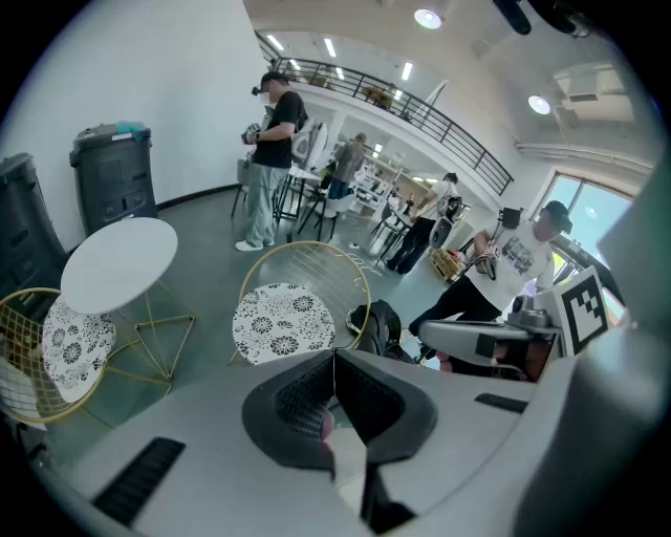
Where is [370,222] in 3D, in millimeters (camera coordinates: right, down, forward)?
(899, -1189, 3908)

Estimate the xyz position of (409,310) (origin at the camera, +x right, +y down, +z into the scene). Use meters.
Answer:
(1.016, 0.576, 2.023)

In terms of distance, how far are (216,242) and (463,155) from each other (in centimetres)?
577.0

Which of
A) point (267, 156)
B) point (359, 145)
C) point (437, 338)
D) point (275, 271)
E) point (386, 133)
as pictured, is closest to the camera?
point (437, 338)

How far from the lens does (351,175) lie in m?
2.52

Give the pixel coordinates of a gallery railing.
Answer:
(418,105)

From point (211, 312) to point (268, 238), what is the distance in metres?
0.99

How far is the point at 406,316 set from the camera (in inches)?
75.21

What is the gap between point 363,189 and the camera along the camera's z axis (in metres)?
3.75

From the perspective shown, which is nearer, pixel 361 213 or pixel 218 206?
pixel 218 206

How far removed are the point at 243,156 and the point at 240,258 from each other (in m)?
2.29

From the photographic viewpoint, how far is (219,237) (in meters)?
1.49

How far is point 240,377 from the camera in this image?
6.3 centimetres

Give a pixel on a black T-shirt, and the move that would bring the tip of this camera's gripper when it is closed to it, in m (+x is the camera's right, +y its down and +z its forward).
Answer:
[275, 146], offset (-0.458, -0.973, 0.857)

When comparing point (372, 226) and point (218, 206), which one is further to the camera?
point (372, 226)

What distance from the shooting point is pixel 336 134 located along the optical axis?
11.552 ft

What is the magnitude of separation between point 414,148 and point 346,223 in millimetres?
2873

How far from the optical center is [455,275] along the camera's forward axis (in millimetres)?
3405

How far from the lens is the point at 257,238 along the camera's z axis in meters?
1.51
